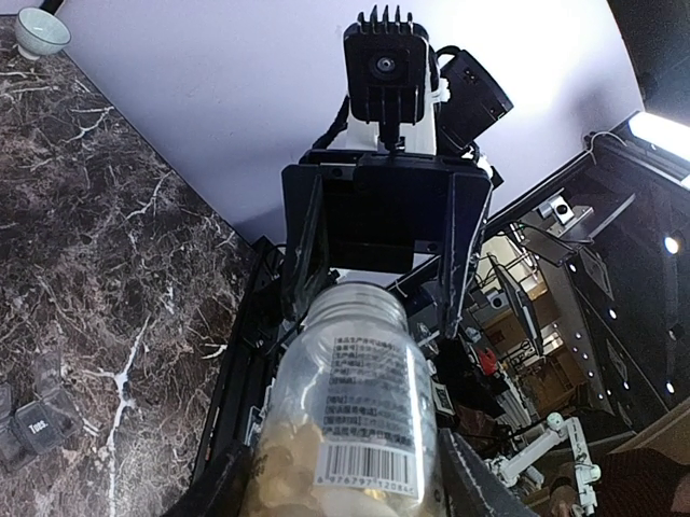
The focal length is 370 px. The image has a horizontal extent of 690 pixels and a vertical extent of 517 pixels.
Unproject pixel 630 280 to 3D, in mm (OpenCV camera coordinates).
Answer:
(3857, 269, 3776)

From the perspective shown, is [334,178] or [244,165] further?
[244,165]

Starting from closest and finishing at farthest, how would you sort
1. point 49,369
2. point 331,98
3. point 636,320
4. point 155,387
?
1. point 49,369
2. point 155,387
3. point 331,98
4. point 636,320

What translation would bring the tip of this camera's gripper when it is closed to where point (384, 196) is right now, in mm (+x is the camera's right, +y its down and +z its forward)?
(24, -88, 106)

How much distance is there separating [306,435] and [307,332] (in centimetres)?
4.1

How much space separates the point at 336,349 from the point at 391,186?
115 mm

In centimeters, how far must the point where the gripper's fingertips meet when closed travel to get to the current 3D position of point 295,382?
2.5

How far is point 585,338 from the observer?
17.008 ft

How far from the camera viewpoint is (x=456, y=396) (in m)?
3.28

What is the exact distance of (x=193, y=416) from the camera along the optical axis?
375 mm

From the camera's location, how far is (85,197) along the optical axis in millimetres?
409

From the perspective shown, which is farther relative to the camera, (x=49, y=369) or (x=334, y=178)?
(x=49, y=369)

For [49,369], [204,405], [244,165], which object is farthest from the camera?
[244,165]

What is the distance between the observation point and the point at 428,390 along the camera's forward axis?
0.10 metres

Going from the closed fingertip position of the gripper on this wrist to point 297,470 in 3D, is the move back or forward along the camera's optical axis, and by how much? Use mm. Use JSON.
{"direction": "back", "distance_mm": 23}

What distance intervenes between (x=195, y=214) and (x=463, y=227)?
0.56 m

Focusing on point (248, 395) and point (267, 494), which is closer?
point (267, 494)

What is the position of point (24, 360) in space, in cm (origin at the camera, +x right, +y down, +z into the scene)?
(-27.8, 9.0, 24.0)

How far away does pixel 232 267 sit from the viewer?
2.047 ft

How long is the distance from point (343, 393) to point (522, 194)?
31.20 inches

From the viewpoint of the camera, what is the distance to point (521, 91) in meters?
0.62

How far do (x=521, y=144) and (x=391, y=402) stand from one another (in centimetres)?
75.8

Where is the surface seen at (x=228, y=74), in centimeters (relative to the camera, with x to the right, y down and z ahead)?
(-20.3, -34.9, 61.8)

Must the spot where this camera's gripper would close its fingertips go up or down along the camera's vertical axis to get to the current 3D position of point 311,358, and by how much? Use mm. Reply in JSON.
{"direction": "up", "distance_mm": 26}

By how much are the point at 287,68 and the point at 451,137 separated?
48.8 centimetres

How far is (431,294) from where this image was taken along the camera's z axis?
34.24 inches

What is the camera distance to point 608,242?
4.09 meters
